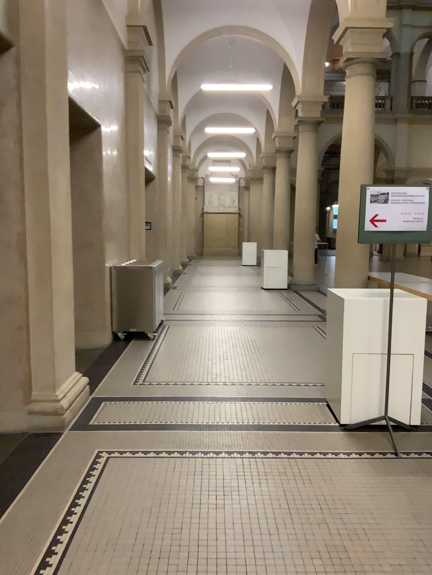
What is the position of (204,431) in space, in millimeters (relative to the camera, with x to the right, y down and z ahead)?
(-90, 1077, 3541)

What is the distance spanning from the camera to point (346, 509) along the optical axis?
2561mm

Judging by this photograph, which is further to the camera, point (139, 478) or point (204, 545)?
point (139, 478)

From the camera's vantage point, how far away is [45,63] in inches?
133

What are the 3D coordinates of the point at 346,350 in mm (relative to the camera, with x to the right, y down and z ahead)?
(968, 483, 3576)

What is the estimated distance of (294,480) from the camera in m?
2.86

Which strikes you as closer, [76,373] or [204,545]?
[204,545]

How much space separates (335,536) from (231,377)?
8.23ft

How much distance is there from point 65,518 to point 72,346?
1745 mm

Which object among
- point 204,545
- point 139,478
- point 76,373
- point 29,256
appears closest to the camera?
point 204,545

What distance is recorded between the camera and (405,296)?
3.57 metres

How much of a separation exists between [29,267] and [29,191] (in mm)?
543

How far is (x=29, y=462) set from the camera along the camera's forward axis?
3068 millimetres

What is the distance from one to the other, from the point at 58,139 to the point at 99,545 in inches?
105

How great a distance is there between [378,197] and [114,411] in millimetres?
2609

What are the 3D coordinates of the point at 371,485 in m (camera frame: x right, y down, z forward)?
(0.90, 1.17, 2.80)

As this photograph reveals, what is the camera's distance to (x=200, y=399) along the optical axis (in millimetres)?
4188

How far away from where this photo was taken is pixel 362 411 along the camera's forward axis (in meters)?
3.64

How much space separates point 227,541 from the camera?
7.56 ft

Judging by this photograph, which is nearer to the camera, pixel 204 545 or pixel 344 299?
pixel 204 545

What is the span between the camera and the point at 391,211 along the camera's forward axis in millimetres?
3303

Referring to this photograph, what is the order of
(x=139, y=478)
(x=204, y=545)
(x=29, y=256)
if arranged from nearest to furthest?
1. (x=204, y=545)
2. (x=139, y=478)
3. (x=29, y=256)

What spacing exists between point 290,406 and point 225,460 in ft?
3.61
